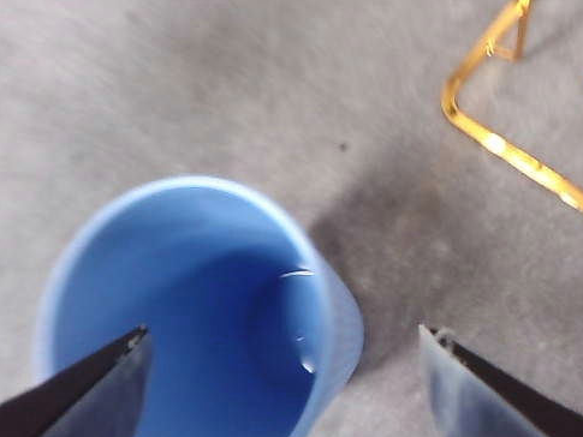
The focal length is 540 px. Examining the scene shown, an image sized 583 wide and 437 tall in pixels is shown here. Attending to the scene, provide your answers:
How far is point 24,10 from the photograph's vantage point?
12.82 inches

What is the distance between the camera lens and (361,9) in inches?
10.17

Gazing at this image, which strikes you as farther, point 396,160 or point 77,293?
point 396,160

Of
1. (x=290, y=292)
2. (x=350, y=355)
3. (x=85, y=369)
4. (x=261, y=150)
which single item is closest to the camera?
(x=85, y=369)

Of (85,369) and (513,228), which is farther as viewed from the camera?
(513,228)

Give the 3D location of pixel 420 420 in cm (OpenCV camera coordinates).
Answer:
(5.1, 8.0, 21.2)

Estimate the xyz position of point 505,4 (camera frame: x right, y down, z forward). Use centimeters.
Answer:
(9.2, -9.2, 23.6)

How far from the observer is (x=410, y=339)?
22.0 centimetres

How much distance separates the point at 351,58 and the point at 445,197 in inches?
3.14

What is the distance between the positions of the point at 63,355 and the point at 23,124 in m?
0.199

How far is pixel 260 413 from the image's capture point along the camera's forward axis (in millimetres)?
199

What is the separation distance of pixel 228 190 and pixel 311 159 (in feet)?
0.373

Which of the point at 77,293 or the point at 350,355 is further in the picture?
the point at 350,355

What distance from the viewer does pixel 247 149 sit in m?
0.261

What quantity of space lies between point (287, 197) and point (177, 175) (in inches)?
2.35

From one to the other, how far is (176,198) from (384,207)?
0.111 m

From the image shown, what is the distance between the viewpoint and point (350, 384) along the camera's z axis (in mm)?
224

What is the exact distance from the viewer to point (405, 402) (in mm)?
215

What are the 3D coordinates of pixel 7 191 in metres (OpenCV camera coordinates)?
(-0.156, -0.015, 0.301)

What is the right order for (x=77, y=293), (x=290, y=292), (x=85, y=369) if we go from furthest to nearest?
(x=290, y=292), (x=77, y=293), (x=85, y=369)

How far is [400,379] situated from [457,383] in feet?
0.364

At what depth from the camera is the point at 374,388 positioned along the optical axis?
220 mm

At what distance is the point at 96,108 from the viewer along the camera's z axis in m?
0.294
